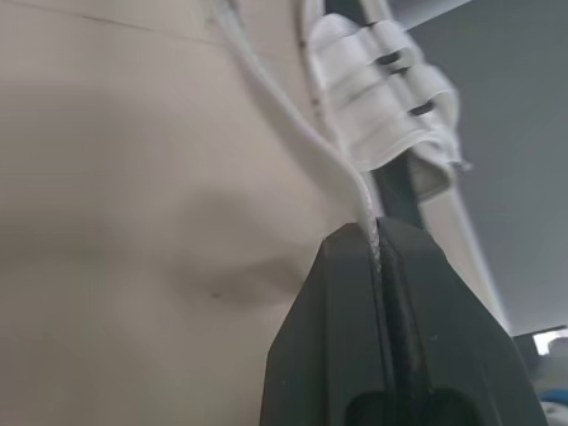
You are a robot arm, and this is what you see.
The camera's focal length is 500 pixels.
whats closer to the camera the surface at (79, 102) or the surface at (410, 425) I'd say the surface at (410, 425).
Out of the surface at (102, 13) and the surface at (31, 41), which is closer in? The surface at (31, 41) is nearer.
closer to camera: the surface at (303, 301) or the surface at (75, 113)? The surface at (303, 301) sits closer.
